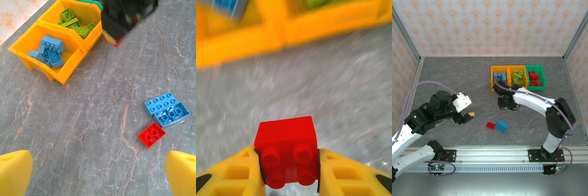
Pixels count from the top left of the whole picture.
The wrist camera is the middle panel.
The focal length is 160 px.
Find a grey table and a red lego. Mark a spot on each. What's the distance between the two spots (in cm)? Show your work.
Grey table: pixel (356, 94), depth ≈ 20.4 cm
Red lego: pixel (287, 149), depth ≈ 8.2 cm
Difference in the image plane ≈ 9.0 cm
Depth difference = 20.4 - 8.2 = 12.2 cm
Straight-line distance = sqrt(difference in the image plane^2 + depth difference^2) = sqrt(9.0^2 + 12.2^2) = 15.2 cm
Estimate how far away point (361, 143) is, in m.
0.21
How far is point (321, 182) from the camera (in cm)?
7.0
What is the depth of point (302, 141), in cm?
8.1
